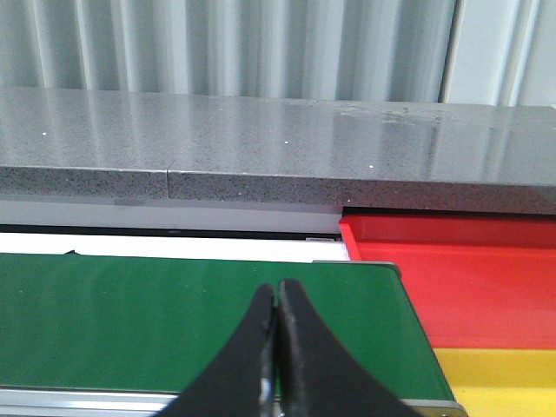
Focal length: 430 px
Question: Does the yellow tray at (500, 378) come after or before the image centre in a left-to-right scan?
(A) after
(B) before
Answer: (A) after

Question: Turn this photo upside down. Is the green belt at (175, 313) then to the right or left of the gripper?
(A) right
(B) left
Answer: (A) right

